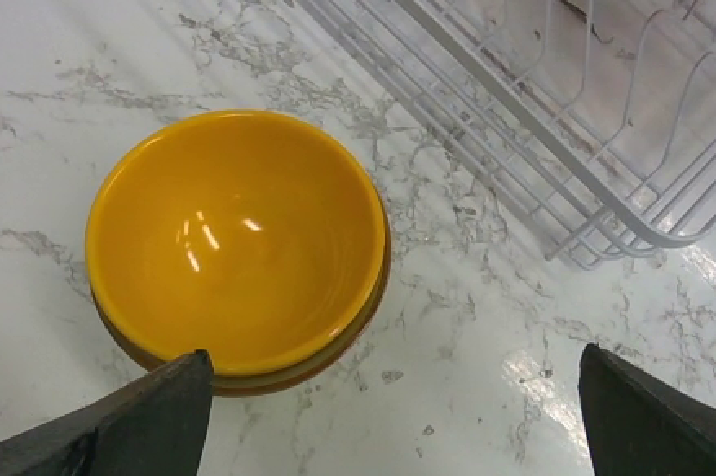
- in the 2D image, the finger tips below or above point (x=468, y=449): above
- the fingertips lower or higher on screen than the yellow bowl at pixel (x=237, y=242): lower
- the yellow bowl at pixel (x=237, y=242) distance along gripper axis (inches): 4.3
